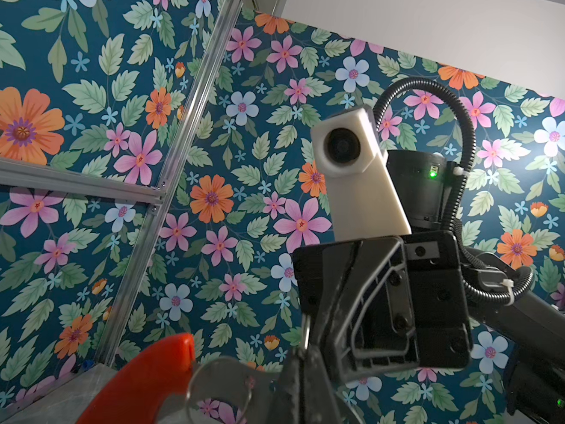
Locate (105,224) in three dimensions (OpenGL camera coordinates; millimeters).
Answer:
(-374, -24, -648)

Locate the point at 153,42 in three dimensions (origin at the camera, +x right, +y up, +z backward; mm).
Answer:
(-255, 318, -587)

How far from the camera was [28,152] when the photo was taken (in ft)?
1.485

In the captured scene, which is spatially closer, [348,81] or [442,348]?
[442,348]

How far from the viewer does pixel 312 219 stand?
2.389 feet

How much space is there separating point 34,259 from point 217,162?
403mm

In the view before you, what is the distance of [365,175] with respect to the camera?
0.173 metres

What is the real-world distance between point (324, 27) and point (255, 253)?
2.026 feet

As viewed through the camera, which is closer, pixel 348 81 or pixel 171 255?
pixel 348 81

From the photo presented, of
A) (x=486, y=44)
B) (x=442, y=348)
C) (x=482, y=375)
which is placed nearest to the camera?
(x=442, y=348)

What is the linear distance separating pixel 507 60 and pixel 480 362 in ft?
2.351

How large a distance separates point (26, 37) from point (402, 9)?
82.2 cm

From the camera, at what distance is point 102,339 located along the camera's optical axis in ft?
2.509

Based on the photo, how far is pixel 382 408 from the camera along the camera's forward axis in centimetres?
69.0

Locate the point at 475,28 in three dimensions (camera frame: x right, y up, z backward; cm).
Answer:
(52.5, 46.3, -71.8)

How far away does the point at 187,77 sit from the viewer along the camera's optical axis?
0.728 m

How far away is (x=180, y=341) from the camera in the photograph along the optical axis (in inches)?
5.40

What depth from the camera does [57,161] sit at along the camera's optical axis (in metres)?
0.497

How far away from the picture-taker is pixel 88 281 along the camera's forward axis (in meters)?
0.663

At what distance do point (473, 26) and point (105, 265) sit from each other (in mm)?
1087

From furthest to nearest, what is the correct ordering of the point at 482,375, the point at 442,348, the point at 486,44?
1. the point at 486,44
2. the point at 482,375
3. the point at 442,348

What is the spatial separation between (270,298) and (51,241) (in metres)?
0.453

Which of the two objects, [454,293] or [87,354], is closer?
[454,293]
